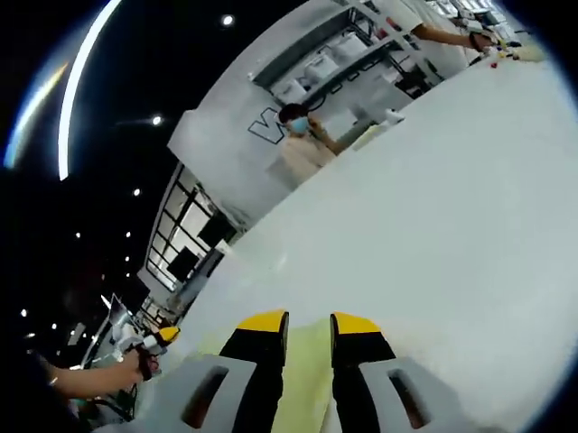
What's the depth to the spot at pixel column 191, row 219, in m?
around 3.78 m
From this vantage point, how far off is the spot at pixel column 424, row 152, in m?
around 0.27 m
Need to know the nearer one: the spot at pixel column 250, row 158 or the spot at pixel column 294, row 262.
the spot at pixel column 294, row 262
